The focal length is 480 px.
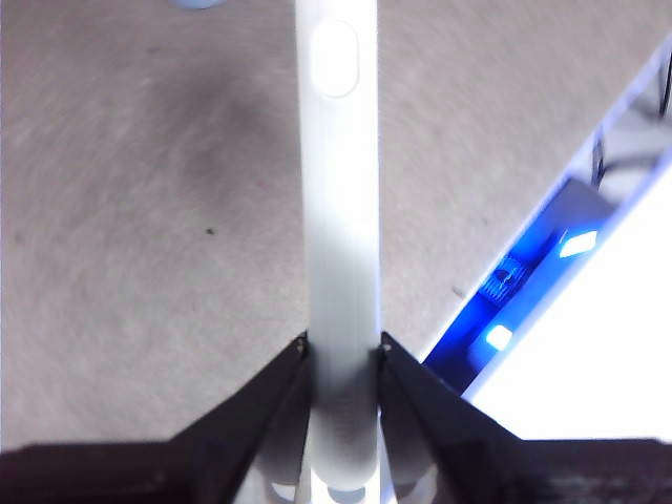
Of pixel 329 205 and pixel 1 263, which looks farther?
pixel 1 263

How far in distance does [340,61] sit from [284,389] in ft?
0.234

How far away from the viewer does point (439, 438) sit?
0.260 ft

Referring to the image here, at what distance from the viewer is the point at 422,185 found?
0.297 m

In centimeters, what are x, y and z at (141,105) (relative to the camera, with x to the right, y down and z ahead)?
(-12.8, -9.3, 30.3)

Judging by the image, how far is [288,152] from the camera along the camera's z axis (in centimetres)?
30.0

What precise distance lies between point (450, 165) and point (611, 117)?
103 millimetres

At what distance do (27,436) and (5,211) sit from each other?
143 millimetres

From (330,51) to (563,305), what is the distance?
0.241 meters

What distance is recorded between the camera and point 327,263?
0.113 metres

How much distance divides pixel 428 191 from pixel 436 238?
0.098 feet

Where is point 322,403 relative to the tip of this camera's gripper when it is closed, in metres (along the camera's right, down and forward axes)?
(-0.005, 0.010, -0.015)

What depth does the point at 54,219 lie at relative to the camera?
11.93 inches

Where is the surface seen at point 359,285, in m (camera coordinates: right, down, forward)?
(0.004, 0.008, 0.113)

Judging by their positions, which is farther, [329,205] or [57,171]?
[57,171]

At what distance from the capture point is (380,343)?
12.1 centimetres

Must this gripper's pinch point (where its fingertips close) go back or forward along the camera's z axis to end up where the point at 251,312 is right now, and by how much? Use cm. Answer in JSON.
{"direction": "forward", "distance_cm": 16.6}

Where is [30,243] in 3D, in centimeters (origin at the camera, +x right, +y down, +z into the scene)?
(-19.8, -0.6, 30.3)

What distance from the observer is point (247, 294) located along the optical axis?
0.980 ft

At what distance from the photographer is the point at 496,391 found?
0.956 feet

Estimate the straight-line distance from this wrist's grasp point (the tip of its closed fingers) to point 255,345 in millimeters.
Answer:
177

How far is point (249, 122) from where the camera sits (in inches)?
11.85

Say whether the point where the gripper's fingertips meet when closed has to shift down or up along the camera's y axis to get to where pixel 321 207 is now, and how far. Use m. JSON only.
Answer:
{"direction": "up", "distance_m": 0.037}

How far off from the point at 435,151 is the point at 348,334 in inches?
8.21
